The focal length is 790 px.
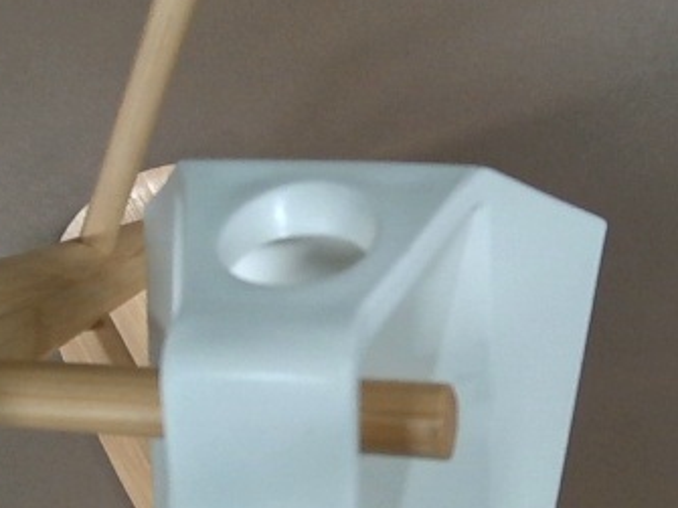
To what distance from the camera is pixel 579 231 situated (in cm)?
12.1

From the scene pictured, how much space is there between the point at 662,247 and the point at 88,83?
280mm

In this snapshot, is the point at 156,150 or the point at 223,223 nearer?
the point at 223,223

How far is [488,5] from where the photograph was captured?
1.208 feet

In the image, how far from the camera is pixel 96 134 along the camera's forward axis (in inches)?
14.49

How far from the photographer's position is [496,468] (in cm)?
11.2

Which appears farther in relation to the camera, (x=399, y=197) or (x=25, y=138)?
(x=25, y=138)

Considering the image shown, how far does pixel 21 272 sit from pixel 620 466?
332 millimetres

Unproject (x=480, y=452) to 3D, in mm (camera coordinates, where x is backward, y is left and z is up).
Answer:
(-109, -20, -29)

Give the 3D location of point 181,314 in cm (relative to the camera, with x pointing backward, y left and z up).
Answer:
(-8.1, 1.6, -0.6)

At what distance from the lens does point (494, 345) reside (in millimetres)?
108

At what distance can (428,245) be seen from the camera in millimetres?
93

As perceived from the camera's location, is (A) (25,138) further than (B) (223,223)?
Yes

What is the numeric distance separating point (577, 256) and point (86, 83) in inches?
11.63

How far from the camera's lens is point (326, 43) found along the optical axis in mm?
368

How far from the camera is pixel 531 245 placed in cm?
11.2

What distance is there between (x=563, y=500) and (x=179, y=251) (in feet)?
1.158

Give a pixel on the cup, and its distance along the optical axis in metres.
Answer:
(351, 506), 0.079 metres
